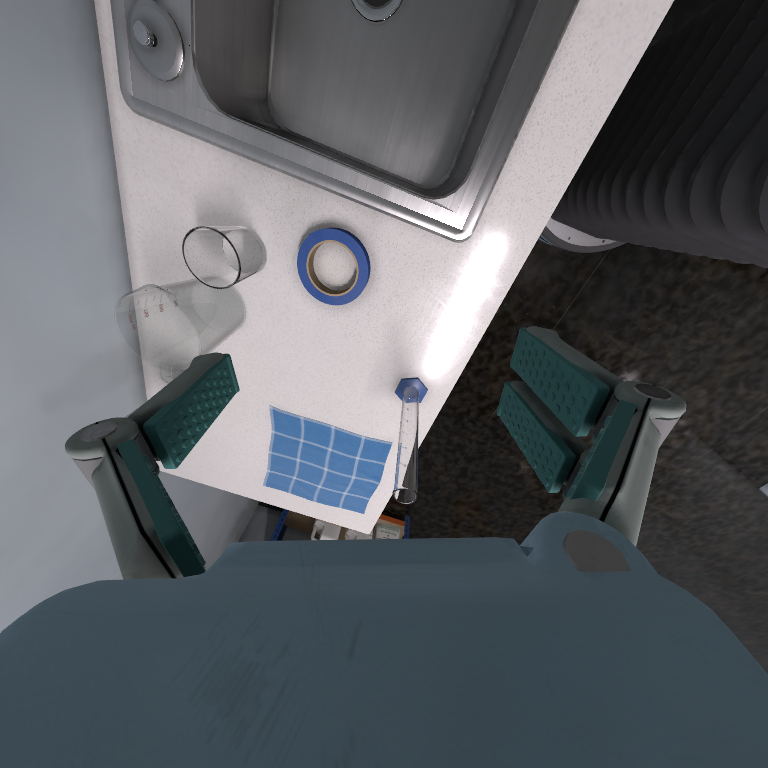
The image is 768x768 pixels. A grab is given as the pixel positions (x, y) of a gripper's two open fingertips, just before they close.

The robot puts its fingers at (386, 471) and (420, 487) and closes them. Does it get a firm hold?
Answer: Yes

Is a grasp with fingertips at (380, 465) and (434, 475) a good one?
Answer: Yes

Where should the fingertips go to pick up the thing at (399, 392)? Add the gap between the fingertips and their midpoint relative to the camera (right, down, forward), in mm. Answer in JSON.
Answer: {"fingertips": [[386, 473], [426, 476]], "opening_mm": 53, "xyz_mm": [30, 121, 390]}

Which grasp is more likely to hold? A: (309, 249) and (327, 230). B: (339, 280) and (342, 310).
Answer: B

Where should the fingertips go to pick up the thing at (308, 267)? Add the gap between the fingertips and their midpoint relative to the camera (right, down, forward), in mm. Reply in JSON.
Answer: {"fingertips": [[309, 227], [326, 252]], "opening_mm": 42, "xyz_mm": [-101, -222, 450]}

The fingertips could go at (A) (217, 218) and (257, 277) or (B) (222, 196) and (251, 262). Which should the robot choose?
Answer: A

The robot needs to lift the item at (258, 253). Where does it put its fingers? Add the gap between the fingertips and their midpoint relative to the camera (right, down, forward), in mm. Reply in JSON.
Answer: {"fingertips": [[226, 219], [254, 281]], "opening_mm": 84, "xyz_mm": [-204, -189, 417]}

